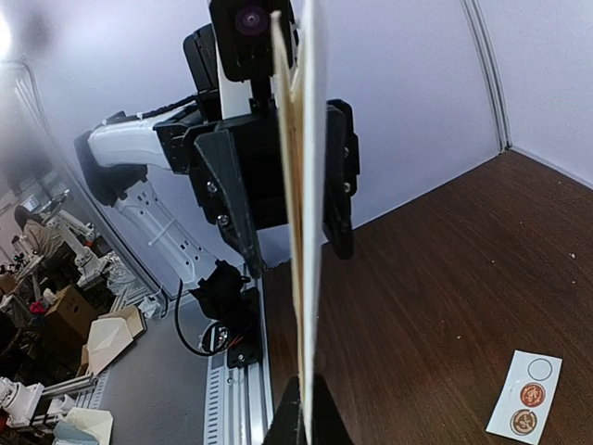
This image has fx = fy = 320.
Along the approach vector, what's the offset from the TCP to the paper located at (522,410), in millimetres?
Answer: 83 mm along the approach axis.
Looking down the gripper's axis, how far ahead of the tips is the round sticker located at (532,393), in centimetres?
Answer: 9.6 cm.
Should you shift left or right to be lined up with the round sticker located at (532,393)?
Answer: My answer: right.
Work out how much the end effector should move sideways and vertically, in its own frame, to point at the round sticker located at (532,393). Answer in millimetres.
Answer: Move the gripper 271 mm right and 204 mm down.
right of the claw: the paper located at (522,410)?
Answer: yes
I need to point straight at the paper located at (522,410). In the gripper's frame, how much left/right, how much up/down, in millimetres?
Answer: To center the paper located at (522,410) on the tool axis, the gripper moves 253 mm right and 214 mm down.
